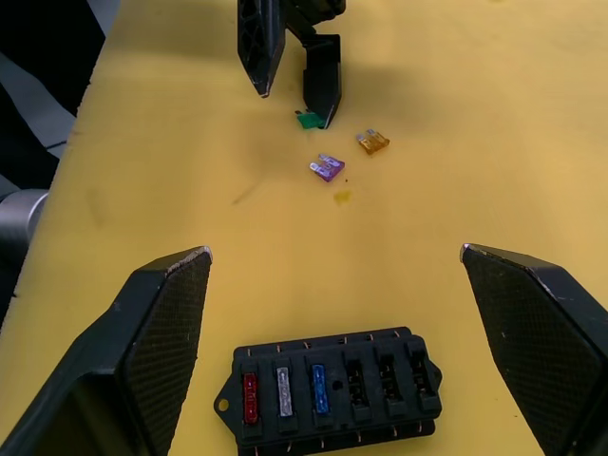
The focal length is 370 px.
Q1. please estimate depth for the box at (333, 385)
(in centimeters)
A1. ~16.4cm

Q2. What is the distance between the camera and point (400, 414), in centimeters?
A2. ~15.7cm

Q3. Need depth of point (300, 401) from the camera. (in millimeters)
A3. ~157mm

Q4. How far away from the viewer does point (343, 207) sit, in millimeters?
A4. ~235mm

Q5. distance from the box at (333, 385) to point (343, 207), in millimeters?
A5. ~109mm

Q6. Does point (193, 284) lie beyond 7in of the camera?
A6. no

